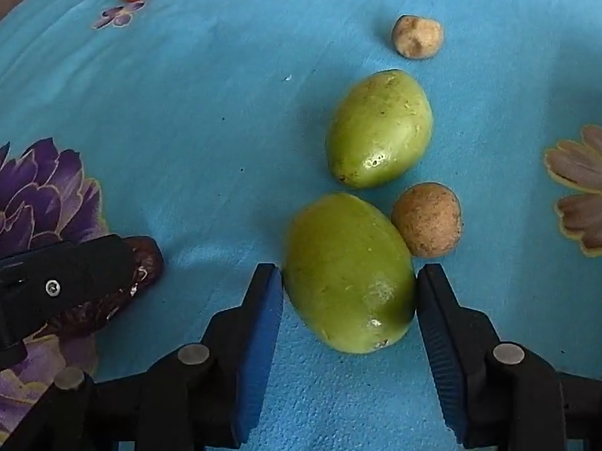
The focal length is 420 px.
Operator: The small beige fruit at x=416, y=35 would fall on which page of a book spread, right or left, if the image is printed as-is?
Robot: Right
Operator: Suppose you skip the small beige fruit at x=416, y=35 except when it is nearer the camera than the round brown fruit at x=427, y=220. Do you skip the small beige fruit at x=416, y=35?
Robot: Yes
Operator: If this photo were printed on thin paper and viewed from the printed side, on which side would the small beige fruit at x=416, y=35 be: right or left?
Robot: Right
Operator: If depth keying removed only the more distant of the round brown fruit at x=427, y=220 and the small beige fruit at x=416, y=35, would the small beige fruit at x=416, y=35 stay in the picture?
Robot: No
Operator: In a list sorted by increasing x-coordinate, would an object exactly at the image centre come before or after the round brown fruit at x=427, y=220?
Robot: Before
